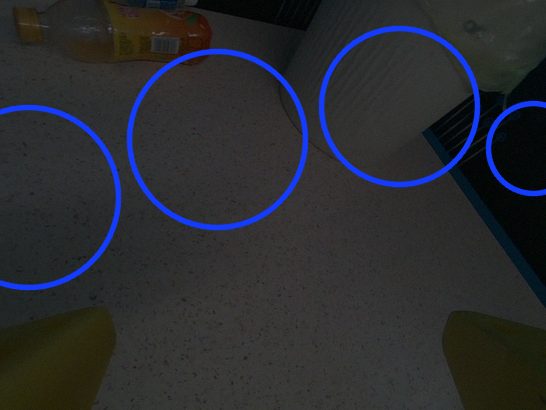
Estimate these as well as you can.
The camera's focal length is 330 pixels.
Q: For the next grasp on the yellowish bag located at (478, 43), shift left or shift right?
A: Right
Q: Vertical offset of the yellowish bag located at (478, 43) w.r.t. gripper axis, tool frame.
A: 2.7 inches up
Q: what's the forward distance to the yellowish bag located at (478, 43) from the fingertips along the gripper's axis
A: Approximately 11.3 inches
